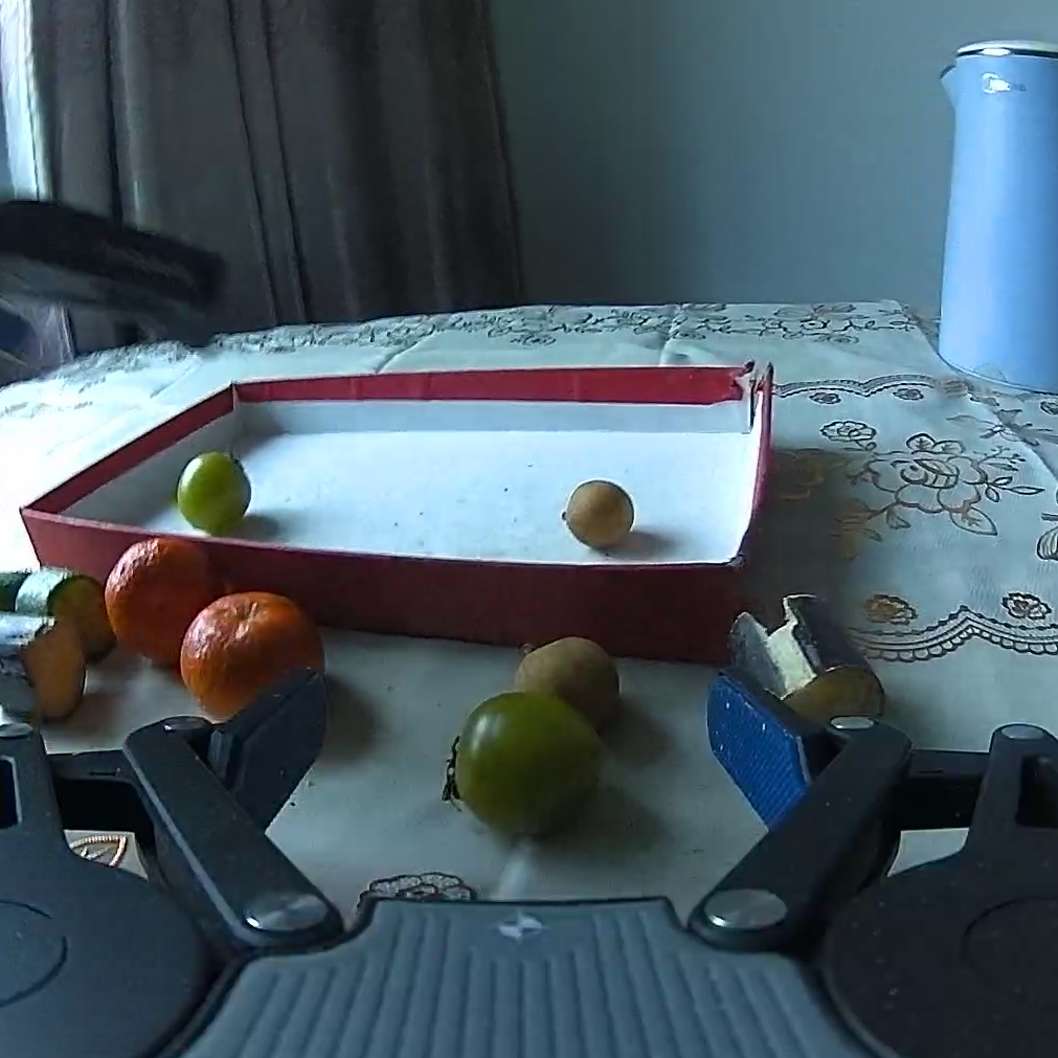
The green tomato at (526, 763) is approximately 3.3 cm in width.
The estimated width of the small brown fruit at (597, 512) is 2.6 cm.
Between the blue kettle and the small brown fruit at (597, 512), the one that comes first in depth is the small brown fruit.
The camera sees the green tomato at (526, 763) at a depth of 16.9 cm.
